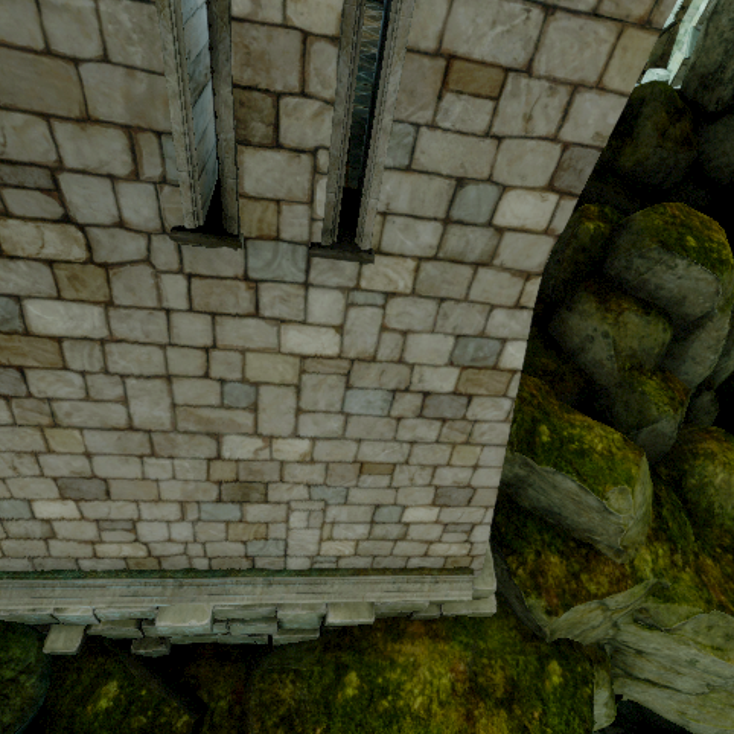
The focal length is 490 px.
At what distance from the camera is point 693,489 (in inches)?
335

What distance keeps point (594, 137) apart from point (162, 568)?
6528mm

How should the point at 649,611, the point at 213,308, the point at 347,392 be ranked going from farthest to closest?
the point at 649,611, the point at 347,392, the point at 213,308

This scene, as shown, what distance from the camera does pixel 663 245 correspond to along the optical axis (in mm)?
8007

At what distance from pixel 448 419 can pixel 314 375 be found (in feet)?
4.76

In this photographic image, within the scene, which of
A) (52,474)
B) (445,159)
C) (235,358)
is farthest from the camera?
(52,474)

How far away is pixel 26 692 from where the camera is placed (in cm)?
607

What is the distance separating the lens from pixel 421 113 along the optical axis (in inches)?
114

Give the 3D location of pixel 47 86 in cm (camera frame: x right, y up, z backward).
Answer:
(-181, 161, -281)

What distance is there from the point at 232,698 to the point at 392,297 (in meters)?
6.09

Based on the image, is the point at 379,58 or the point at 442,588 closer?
the point at 379,58

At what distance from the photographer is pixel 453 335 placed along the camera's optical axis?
4264 millimetres

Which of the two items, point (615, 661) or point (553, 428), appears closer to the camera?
point (553, 428)

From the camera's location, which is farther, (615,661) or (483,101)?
(615,661)

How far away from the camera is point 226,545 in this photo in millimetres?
6180

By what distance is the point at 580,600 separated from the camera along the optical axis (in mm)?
7083

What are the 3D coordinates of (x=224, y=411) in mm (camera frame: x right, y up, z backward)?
(-1302, -393, -4738)

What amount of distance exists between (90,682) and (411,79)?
7.29 metres

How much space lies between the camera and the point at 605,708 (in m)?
8.09

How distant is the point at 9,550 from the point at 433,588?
4.98 meters

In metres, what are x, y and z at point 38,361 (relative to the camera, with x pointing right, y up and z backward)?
(-2.67, 0.07, -4.28)

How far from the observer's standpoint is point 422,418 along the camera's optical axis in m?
4.93

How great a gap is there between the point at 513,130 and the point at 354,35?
1.14 metres
